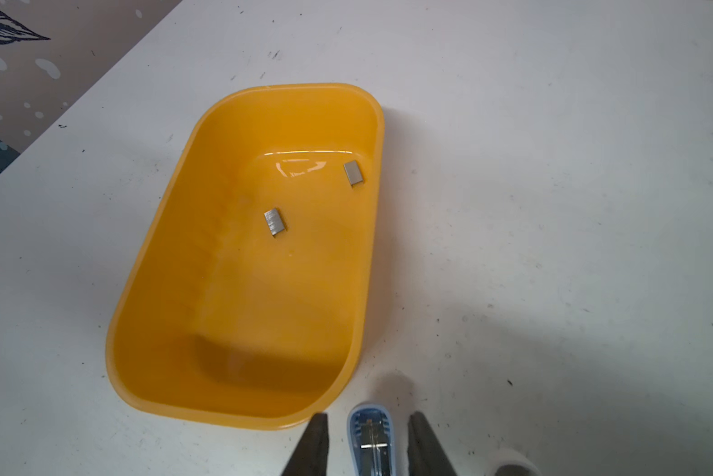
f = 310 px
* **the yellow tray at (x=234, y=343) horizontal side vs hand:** left
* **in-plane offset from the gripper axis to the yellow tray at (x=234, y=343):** left 104 mm, down 83 mm
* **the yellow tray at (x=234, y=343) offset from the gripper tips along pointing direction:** 127 mm
